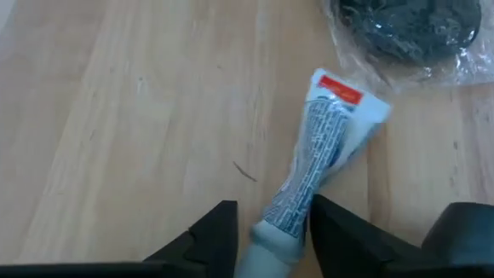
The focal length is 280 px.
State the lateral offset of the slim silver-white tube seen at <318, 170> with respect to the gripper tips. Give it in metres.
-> 0.017 metres to the right
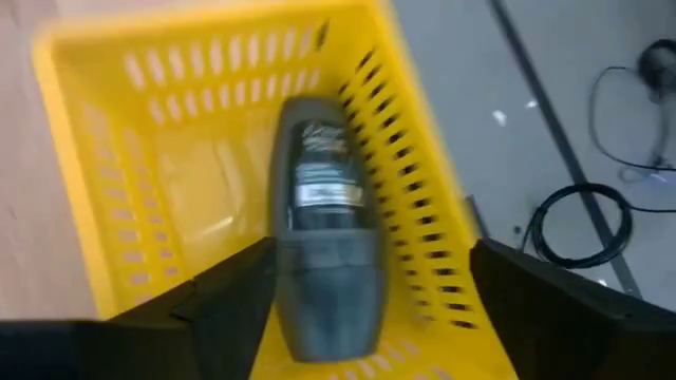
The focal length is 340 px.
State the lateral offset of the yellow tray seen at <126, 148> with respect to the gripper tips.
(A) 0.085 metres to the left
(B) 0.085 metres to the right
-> (A)
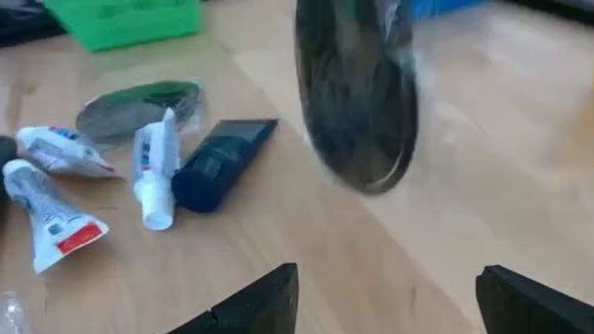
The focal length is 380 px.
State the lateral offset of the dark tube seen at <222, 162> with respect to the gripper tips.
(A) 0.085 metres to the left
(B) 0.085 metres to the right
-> (A)
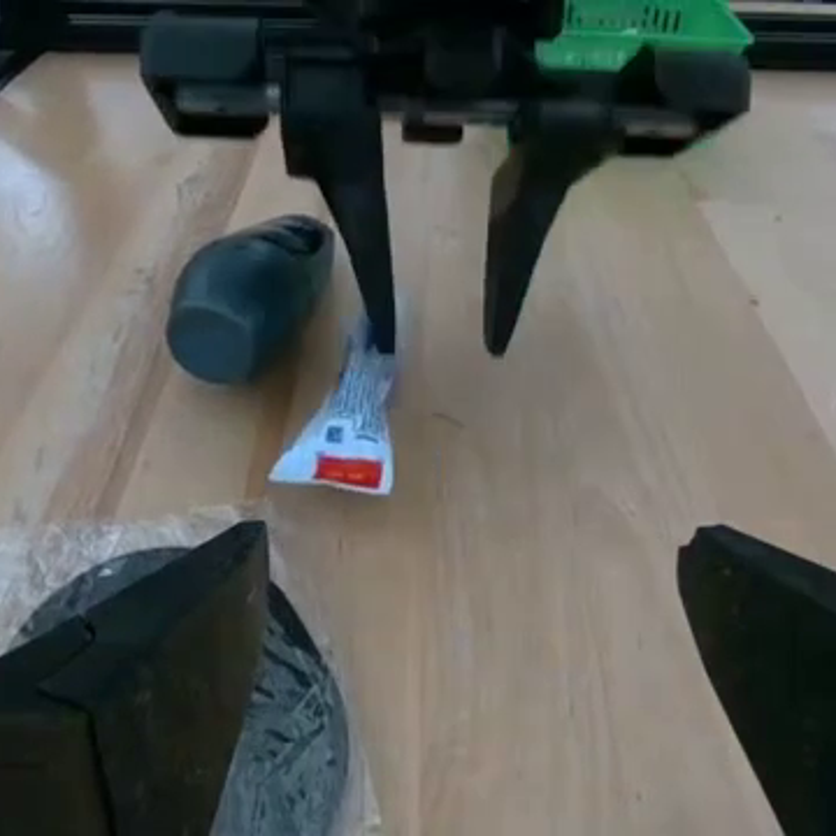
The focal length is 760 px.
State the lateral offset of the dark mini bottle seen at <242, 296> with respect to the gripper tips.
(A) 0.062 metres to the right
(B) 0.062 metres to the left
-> (B)
